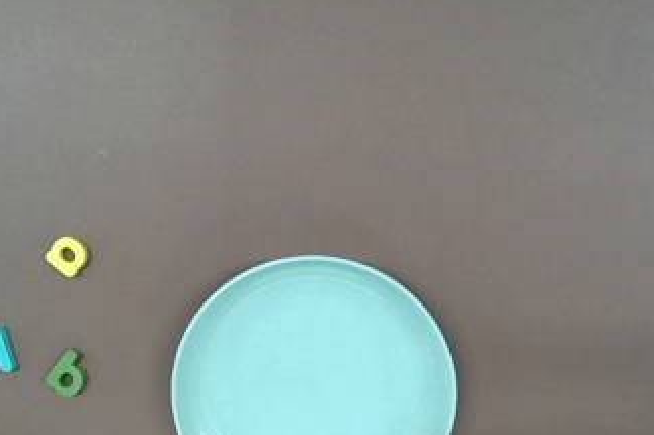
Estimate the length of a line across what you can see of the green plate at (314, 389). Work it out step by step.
Actual size ~ 19.8 cm
Opposite edges: (171, 392), (456, 392)
Apparent size = 456 - 171 = 285 px
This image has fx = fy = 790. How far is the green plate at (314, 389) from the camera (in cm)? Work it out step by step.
Depth = focal length * actual size / apparent size = 790 * 19.8 / 285 = 54.9 cm
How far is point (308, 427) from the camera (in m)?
0.573
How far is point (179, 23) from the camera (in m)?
0.522
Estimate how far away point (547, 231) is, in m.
0.543
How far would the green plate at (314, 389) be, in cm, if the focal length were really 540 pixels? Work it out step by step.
Depth = focal length * actual size / apparent size = 540 * 19.8 / 285 = 37.5 cm
